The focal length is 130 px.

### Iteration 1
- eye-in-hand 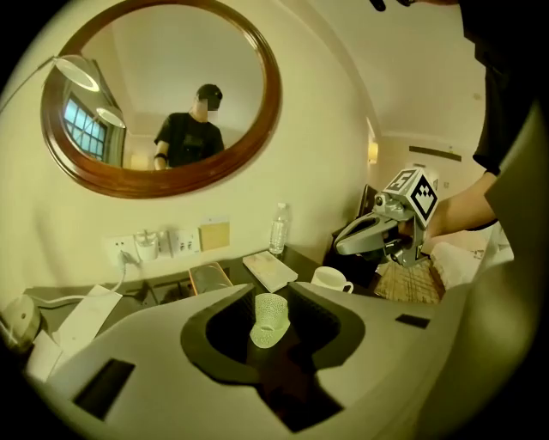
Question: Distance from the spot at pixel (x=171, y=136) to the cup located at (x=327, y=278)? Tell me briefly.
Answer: Somewhere around 557 mm.

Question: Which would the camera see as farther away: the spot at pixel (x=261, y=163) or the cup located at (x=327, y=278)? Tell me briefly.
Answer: The spot at pixel (x=261, y=163) sits farther back.


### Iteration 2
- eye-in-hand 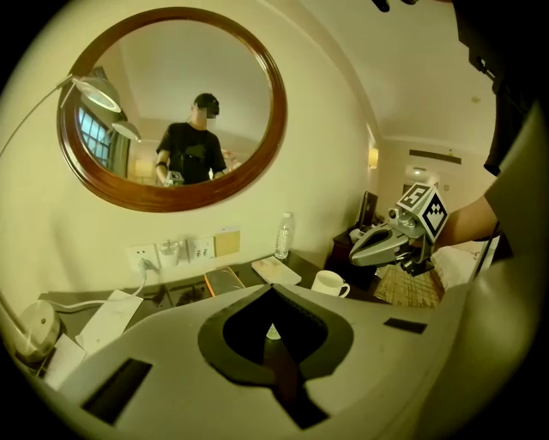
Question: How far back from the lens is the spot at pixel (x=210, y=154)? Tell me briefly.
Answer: About 350 mm from the camera.

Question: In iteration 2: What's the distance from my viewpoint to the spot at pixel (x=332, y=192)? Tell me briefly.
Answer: About 952 mm.

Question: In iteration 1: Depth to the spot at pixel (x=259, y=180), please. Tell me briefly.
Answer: Close to 482 mm.

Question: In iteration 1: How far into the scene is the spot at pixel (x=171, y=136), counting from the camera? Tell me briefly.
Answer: The camera is 253 mm from the spot at pixel (x=171, y=136).

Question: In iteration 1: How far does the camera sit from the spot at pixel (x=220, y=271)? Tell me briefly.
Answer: It's about 366 mm away.

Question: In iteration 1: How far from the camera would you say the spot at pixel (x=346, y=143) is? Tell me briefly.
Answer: Around 957 mm.

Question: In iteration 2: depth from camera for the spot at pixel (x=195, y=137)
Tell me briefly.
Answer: About 309 mm.

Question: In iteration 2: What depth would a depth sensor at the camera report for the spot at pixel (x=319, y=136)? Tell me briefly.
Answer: I'd say 693 mm.

